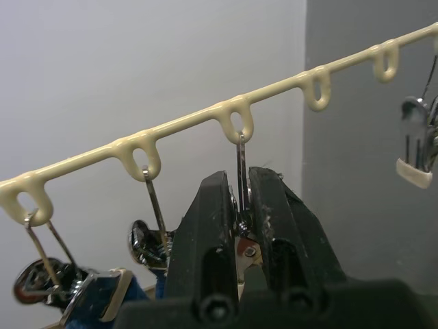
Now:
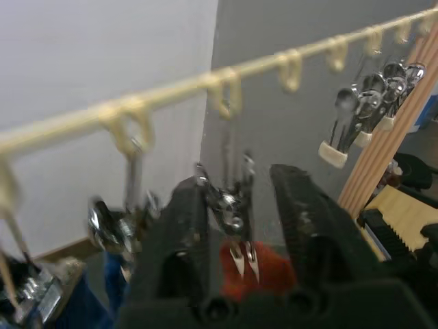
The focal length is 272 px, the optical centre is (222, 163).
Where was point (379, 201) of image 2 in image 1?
out of view
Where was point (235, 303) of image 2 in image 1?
on the gripper
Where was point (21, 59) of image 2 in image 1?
[140, 119]
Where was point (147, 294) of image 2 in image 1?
on the gripper
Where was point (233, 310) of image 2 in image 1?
on the gripper
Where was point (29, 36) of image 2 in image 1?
[145, 100]
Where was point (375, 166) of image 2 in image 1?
out of view
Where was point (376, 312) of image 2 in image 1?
on the gripper
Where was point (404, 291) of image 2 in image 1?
on the gripper
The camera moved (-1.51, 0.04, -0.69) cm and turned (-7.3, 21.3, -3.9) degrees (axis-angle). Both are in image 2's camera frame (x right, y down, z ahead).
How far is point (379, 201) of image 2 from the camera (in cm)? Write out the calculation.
Match in image 1: out of view, so can't triangulate
Depth ≈ 47.6 cm
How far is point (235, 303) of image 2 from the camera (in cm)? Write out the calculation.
Match in image 1: it moves with the camera, so can't triangulate
Depth ≈ 5.3 cm
